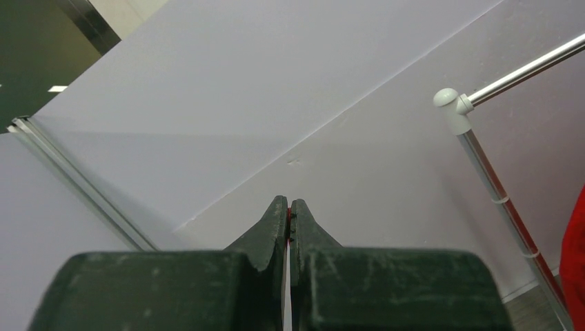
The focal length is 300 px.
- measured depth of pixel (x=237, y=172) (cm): 61
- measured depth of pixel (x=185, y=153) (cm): 59
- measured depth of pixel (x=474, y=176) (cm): 63
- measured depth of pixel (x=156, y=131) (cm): 58
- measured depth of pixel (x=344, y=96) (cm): 58
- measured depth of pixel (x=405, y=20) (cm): 54
